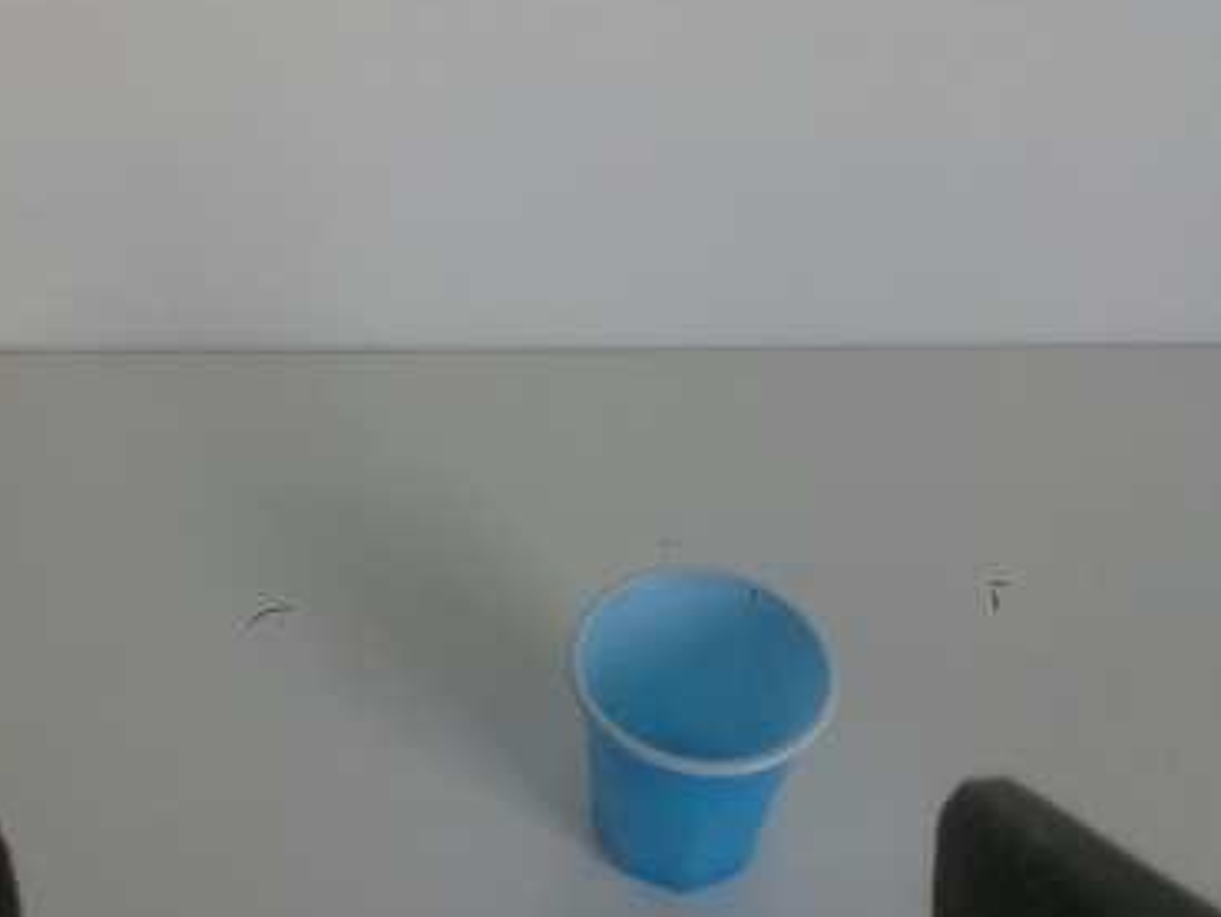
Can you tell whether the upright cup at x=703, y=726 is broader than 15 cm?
No.
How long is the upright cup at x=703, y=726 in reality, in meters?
Best guess, 0.090 m.
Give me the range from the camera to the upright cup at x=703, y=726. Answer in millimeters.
Somewhere near 459 mm.
